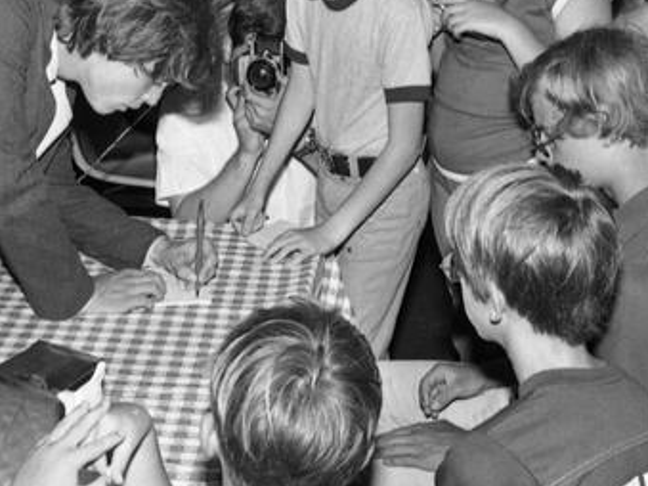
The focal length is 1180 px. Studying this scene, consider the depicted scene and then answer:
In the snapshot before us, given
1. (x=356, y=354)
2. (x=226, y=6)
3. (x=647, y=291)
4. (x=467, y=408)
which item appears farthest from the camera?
(x=226, y=6)

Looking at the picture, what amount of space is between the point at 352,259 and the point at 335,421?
1.61 m

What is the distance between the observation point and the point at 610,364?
189 centimetres

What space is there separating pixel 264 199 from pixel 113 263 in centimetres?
58

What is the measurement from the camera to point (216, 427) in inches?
50.5

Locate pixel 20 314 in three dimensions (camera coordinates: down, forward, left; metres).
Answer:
(0.14, 2.23, 0.58)

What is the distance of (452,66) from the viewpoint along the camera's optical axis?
2738 millimetres

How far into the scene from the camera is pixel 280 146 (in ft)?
9.51

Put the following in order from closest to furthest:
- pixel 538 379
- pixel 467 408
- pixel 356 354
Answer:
pixel 356 354
pixel 538 379
pixel 467 408

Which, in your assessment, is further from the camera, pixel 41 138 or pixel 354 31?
pixel 354 31

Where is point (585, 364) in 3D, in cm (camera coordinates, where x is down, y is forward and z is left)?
(17, 165, -36)

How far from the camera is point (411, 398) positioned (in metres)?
2.47

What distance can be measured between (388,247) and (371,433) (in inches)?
61.8

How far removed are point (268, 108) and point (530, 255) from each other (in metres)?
1.53

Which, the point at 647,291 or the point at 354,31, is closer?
the point at 647,291

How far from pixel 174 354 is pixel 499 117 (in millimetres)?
1004

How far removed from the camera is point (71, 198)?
245 centimetres

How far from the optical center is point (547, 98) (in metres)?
2.02

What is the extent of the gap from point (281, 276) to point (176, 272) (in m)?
0.24

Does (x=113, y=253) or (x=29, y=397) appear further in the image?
(x=113, y=253)

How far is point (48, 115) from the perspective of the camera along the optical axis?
212 centimetres

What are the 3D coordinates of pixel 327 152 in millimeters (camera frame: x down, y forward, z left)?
(-220, 2857, -9)

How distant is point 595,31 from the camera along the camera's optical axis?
204 cm
